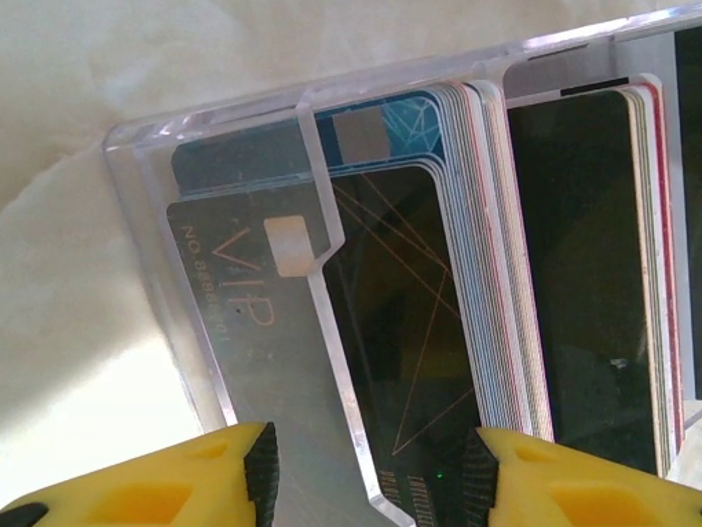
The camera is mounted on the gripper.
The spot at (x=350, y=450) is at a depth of 4 inches.
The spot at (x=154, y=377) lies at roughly 5 inches from the camera.
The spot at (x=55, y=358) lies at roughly 4 inches from the camera.
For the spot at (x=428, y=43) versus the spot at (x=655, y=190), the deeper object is the spot at (x=428, y=43).
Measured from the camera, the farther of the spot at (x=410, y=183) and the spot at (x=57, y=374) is the spot at (x=57, y=374).
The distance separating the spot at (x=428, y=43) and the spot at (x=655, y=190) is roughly 3 inches.
